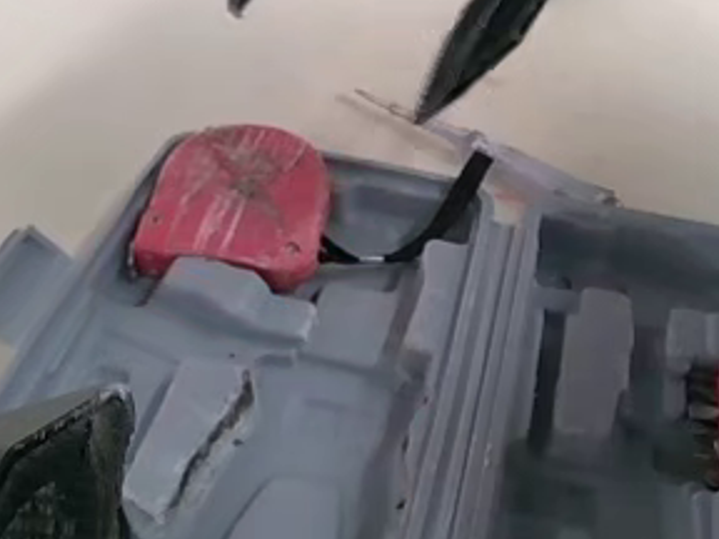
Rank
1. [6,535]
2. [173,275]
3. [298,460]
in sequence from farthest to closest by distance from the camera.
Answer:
[173,275] → [298,460] → [6,535]

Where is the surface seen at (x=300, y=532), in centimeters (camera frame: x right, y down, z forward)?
(-1.4, 6.5, 24.2)

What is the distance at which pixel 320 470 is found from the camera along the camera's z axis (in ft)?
0.85

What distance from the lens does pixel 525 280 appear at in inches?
12.25

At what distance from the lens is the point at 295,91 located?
1.406ft

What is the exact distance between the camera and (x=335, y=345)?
0.29 meters

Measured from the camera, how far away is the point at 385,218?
344 millimetres

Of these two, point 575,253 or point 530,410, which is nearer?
point 530,410

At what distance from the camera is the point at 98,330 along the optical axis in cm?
29.8

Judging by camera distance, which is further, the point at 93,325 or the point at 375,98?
the point at 375,98

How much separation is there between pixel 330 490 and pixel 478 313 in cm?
7.7

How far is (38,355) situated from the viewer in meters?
0.28

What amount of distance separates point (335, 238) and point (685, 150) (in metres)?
0.16

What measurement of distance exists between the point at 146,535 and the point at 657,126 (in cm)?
27.7

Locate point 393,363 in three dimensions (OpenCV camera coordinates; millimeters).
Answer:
(10, 27, 283)

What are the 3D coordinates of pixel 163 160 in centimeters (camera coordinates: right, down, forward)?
(-6.9, -3.8, 35.5)

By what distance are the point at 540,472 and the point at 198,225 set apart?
135 mm

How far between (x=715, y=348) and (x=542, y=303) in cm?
5.2

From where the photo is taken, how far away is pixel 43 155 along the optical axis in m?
0.39

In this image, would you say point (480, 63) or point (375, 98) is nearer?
point (480, 63)

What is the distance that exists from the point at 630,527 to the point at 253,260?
0.14 metres

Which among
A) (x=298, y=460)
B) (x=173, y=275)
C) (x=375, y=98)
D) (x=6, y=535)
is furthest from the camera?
(x=375, y=98)

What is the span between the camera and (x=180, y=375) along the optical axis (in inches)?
11.15
